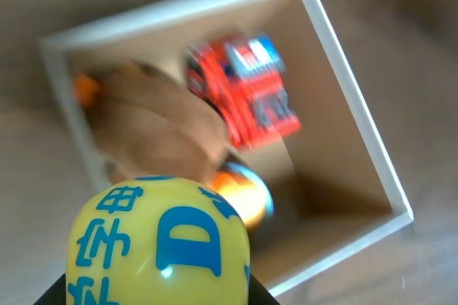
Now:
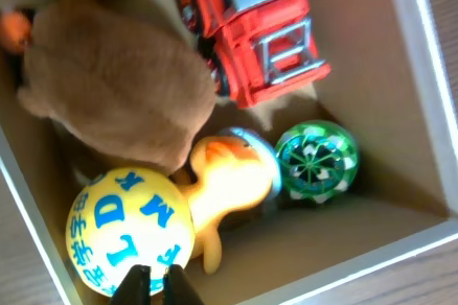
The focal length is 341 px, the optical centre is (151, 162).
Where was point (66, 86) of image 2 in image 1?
[132, 123]
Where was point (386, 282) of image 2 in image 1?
[354, 300]
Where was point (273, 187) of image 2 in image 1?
[269, 208]
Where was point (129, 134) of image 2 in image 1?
[176, 158]
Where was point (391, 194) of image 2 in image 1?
[350, 212]
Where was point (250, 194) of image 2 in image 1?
[254, 213]
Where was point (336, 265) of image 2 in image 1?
[325, 256]
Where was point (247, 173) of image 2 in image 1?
[251, 196]
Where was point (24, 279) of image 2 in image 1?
out of view
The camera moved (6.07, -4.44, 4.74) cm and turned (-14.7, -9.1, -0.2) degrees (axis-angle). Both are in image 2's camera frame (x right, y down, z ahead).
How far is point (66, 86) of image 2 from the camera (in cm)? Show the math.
Match in image 1: (132, 123)
Lens distortion: small
Corrected for the turn = (132, 123) rotated by (14.7, 9.1, 0.2) degrees = (187, 29)
Disparity in x = 187 - 66 = 121 px
Pixels from centre = 187 - 151 = 36 px
Depth = (focal length × move right - pixels from centre × move ahead) / disparity = (341 × 6.07 - 36 × 4.74) / 121 = (2069.87 - 170.64) / 121 = 1899.23 / 121 = 15.7 cm
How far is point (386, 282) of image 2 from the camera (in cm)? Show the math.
Match in image 1: (354, 300)
Lens distortion: small
Corrected for the turn = (354, 300) rotated by (14.7, 9.1, 0.2) degrees = (417, 216)
Disparity in y = 216 - 282 = -66 px
Pixels from centre = 216 - 162 = 54 px
Depth = (focal length × move down - pixels from centre × move ahead) / disparity = (341 × (-4.44) - 54 × 4.74) / (-66) = (-1514.04 - 255.96) / (-66) = -1770 / (-66) = 26.8 cm
